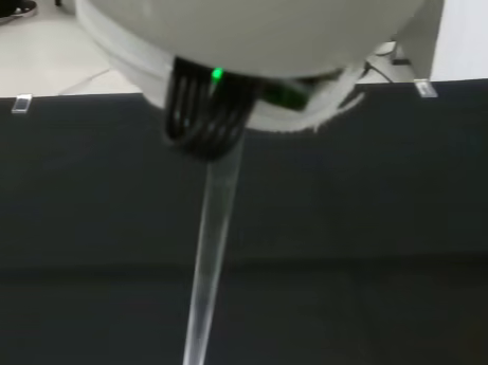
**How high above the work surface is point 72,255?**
It's 0.0 cm up.

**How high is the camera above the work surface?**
It's 37.8 cm up.

